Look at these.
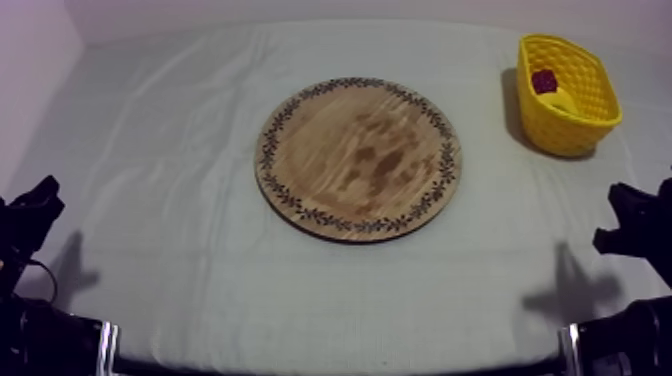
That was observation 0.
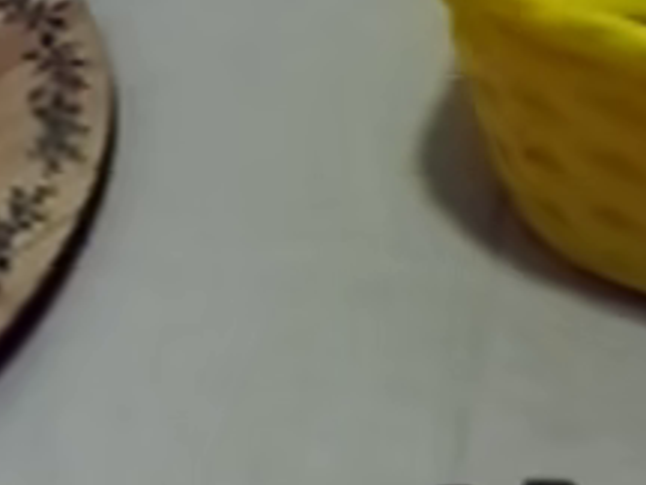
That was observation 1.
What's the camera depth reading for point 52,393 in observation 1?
Close to 31.8 cm.
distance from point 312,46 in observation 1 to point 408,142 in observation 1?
Somewhere around 6.1 cm.
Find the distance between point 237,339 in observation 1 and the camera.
The depth is 32.8 cm.
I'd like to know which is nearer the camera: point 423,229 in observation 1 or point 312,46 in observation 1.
I'd say point 423,229 in observation 1.
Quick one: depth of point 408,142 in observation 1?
37.8 cm, roughly.
